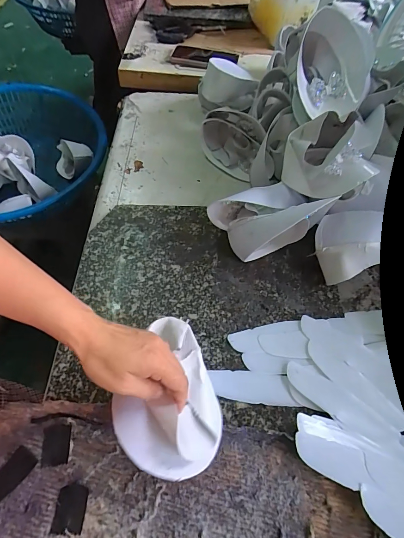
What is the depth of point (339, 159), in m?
0.42
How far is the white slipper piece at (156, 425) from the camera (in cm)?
33.0
